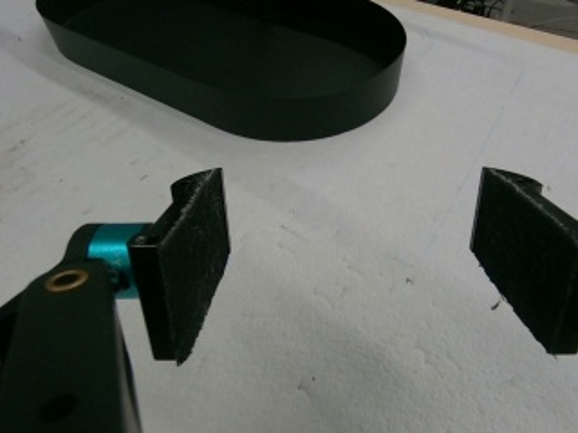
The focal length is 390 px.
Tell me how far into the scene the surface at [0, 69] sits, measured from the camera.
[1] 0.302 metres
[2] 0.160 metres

[1] 0.302 metres

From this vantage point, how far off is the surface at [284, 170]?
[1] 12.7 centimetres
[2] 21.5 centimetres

[2] 21.5 centimetres

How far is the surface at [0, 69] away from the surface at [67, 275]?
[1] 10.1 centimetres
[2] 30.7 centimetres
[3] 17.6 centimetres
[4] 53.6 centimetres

[2] 30.7 centimetres

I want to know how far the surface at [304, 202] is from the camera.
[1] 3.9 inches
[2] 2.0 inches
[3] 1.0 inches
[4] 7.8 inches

[4] 7.8 inches

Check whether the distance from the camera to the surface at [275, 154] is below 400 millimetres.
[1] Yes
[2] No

[1] Yes

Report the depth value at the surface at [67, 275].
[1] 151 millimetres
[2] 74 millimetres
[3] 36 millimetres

[2] 74 millimetres

